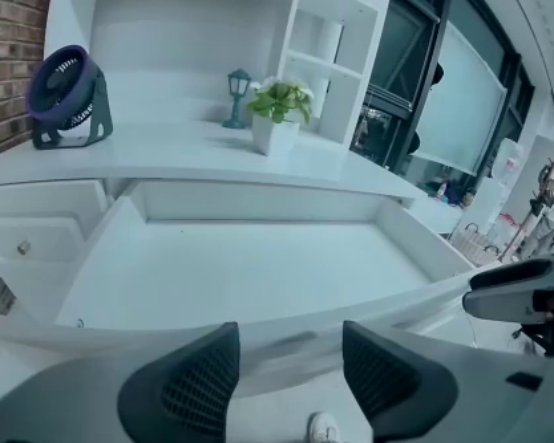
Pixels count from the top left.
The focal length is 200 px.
Ranking the spot at 473,257 and the spot at 206,112 by depth, the farther comes out as the spot at 473,257.
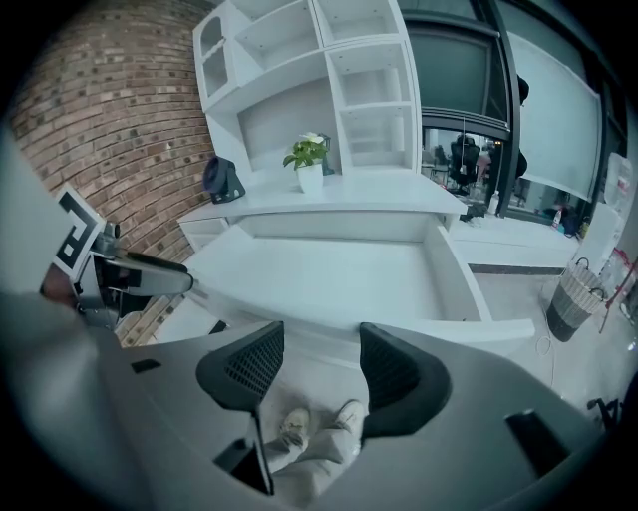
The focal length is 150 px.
Ranking the spot at 407,187 and the spot at 427,192 by depth, the farther comes out as the spot at 407,187.
